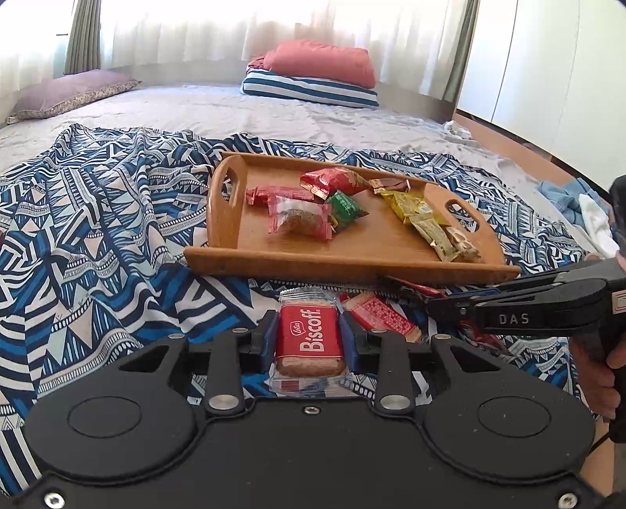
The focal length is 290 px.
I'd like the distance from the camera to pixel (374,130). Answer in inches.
33.7 inches
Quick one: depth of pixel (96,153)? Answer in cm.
41.4 centimeters
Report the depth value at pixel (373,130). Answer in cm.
87.2 centimeters
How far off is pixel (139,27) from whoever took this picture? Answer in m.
1.066 meters
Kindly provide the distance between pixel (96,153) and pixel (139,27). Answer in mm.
1365 millimeters
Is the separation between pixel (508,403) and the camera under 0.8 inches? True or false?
false
